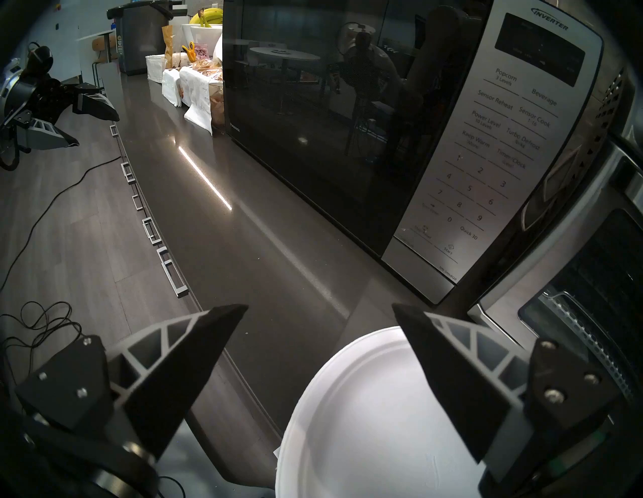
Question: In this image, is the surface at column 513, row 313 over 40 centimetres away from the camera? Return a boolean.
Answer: False

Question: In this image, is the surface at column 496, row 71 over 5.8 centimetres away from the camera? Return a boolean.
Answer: True

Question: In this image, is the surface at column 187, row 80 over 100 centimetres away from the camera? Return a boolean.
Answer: False

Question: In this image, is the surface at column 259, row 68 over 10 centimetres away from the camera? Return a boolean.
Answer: True

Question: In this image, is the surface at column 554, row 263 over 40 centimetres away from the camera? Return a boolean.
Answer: False

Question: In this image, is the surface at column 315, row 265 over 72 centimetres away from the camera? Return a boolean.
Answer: False

